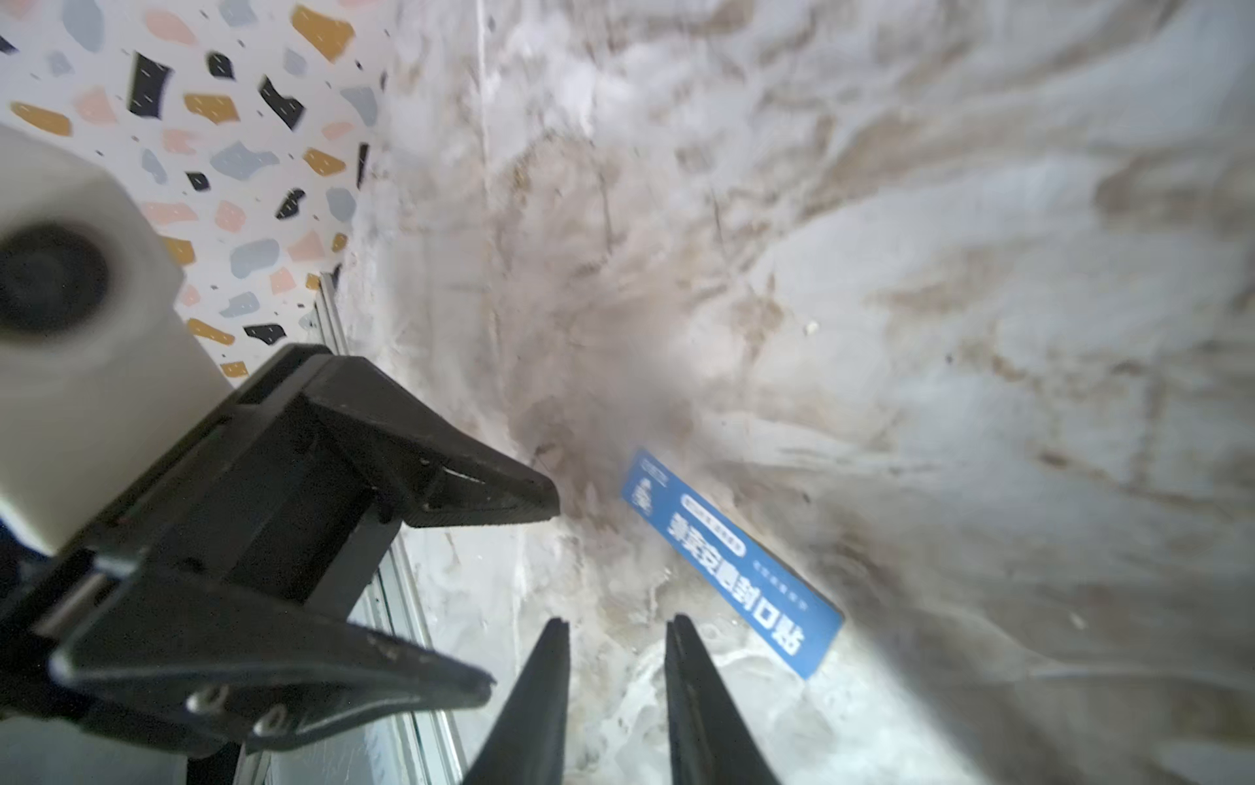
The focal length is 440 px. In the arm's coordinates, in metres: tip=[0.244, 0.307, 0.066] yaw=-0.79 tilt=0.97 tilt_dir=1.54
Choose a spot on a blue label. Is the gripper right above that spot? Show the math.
Blue label: at (782, 609)
Spot straight below the gripper: (736, 599)
Gap right in the picture ≈ 0.013 m
Gap up in the picture ≈ -0.001 m
Picture right, in the arm's axes = (cos(yaw), sin(yaw)) = (cos(-0.79), sin(-0.79)) = (0.704, -0.710)
Picture up, in the arm's axes = (-sin(yaw), cos(yaw)) = (0.710, 0.704)
Move = gap right * picture right + gap up * picture up = 0.013 * (0.704, -0.710) + (-0.001) * (0.710, 0.704) = (0.008, -0.010) m
New position = tip + move = (0.244, 0.307) + (0.008, -0.010) = (0.252, 0.297) m
Length of the move = sqrt(0.008^2 + (-0.010)^2) = 0.013 m
Lined up (within 0.02 m)? 0.013 < 0.02, so yes
